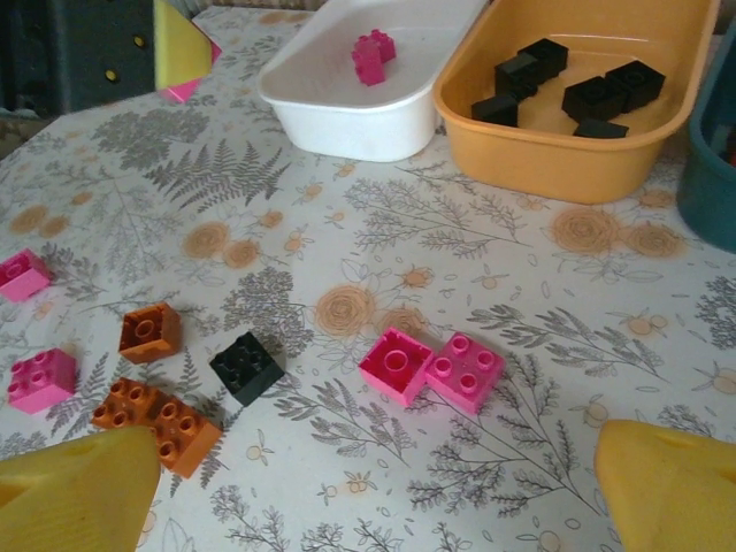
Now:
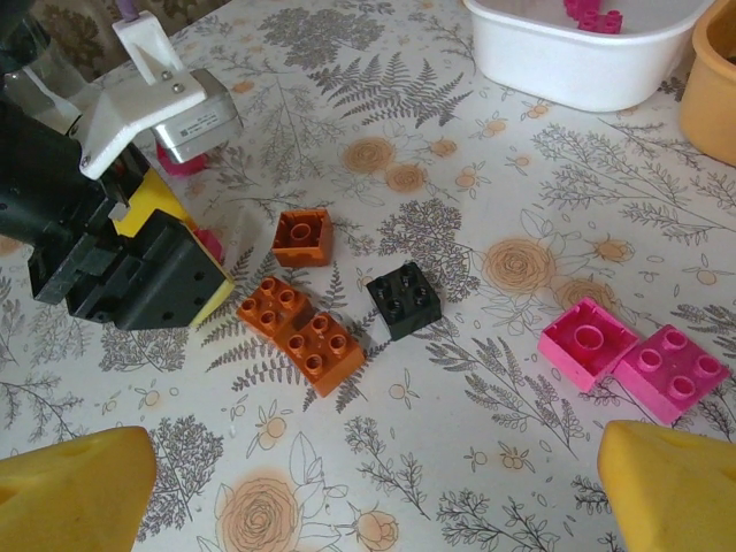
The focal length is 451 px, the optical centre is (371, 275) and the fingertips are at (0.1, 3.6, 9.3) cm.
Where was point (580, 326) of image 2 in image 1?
[388, 353]
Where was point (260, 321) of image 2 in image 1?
[113, 424]
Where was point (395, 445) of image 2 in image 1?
[257, 503]
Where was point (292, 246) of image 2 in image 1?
[138, 344]
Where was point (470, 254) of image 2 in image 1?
[303, 310]
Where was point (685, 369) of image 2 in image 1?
[470, 367]
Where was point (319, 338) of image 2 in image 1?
[171, 424]
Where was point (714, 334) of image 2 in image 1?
[500, 328]
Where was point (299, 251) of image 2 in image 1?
[145, 347]
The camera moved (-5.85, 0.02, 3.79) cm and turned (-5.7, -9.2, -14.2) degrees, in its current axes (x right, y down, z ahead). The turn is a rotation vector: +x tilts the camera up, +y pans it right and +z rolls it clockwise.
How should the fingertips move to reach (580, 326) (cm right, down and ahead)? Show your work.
In image 1: (388, 353)
Lens distortion: small
Corrected for the turn = (388, 353) rotated by (5.7, 9.2, 14.2) degrees = (446, 319)
Disparity in x = 446 - 580 = -134 px
Pixels from centre = 446 - 371 = 75 px
Depth = (focal length * move right - pixels from centre * move ahead) / disparity = (451 * (-5.85) - 75 * 3.79) / (-134) = (-2638.35 - 284.25) / (-134) = -2922.6 / (-134) = 21.8 cm
Right of the camera = (x - centre x) * depth / focal length = (580 - 371) * 21.8 / 451 = 10.1 cm
Down from the camera = (y - centre y) * depth / focal length = (326 - 275) * 21.8 / 451 = 2.5 cm
From the fingertips = (right, down, depth) - fingertips = (10.1, 2.5, 21.8) - (0.1, 3.6, 9.3) = (10.0, -1.1, 12.5) cm
Would closing now pinch that exact spot? no
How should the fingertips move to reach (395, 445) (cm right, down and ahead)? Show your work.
In image 1: (257, 503)
Lens distortion: small
Corrected for the turn = (257, 503) rotated by (5.7, 9.2, 14.2) degrees = (291, 420)
Disparity in x = 291 - 395 = -104 px
Pixels from centre = 291 - 371 = -80 px
Depth = (focal length * move right - pixels from centre * move ahead) / disparity = (451 * (-5.85) - (-80) * 3.79) / (-104) = (-2638.35 - (-303.2)) / (-104) = -2335.15 / (-104) = 22.5 cm
Right of the camera = (x - centre x) * depth / focal length = (395 - 371) * 22.5 / 451 = 1.2 cm
Down from the camera = (y - centre y) * depth / focal length = (445 - 275) * 22.5 / 451 = 8.5 cm
From the fingertips = (right, down, depth) - fingertips = (1.2, 8.5, 22.5) - (0.1, 3.6, 9.3) = (1.1, 4.9, 13.2) cm
Would closing now pinch that exact spot? no
